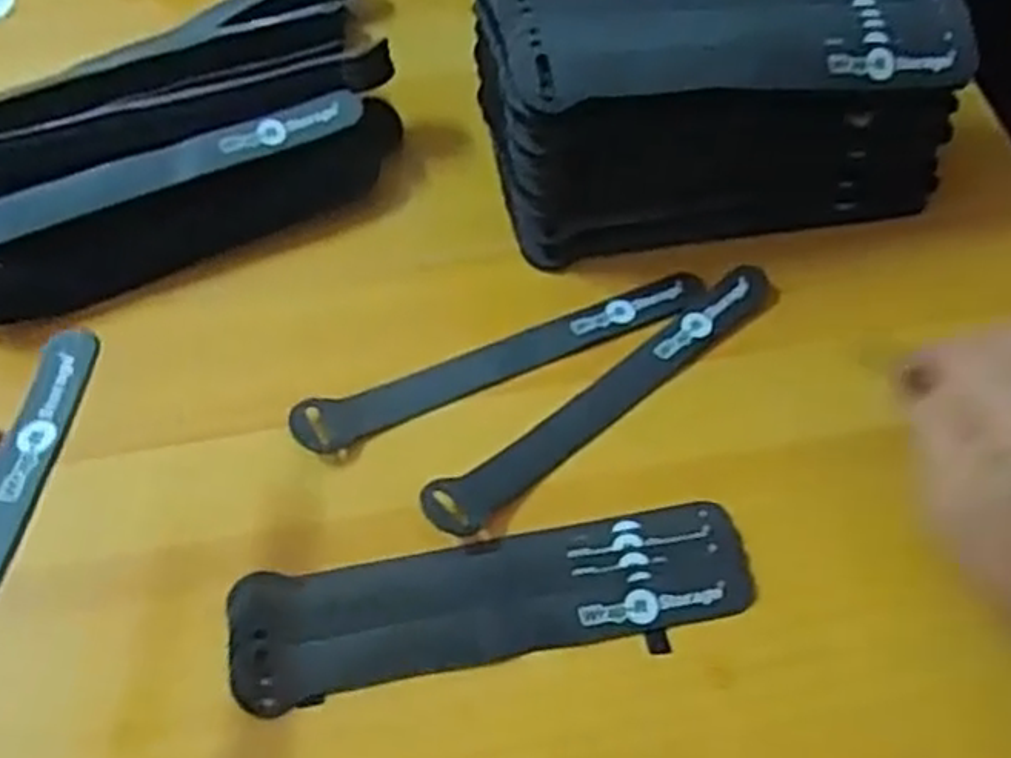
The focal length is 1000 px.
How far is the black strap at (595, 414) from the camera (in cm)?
42.5
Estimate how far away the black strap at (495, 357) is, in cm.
43.8
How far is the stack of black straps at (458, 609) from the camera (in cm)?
38.4
